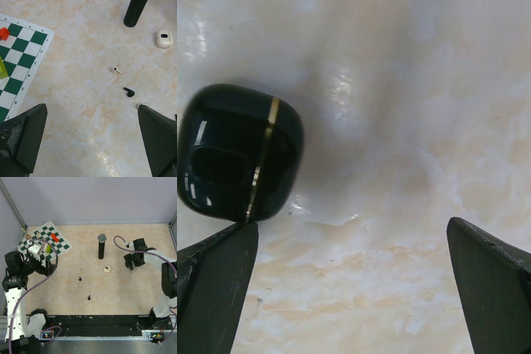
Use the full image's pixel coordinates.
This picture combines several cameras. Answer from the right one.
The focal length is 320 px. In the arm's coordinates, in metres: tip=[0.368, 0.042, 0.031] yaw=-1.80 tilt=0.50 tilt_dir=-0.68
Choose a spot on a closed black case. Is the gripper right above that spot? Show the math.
Closed black case: at (238, 162)
Spot straight below the gripper: (346, 209)
Gap right in the image ≈ -0.045 m
Gap up in the image ≈ 0.038 m
Image right, in the arm's axes = (cos(yaw), sin(yaw)) = (cos(-1.80), sin(-1.80)) = (-0.227, -0.974)
Image up, in the arm's axes = (-sin(yaw), cos(yaw)) = (0.974, -0.227)
Move = gap right * image right + gap up * image up = -0.045 * (-0.227, -0.974) + 0.038 * (0.974, -0.227) = (0.047, 0.035) m
Goal = tip + move = (0.368, 0.042) + (0.047, 0.035) = (0.415, 0.077) m
Distance to move = sqrt(0.047^2 + 0.035^2) = 0.059 m
Lined up (within 0.02 m)? 0.059 >= 0.02, so no
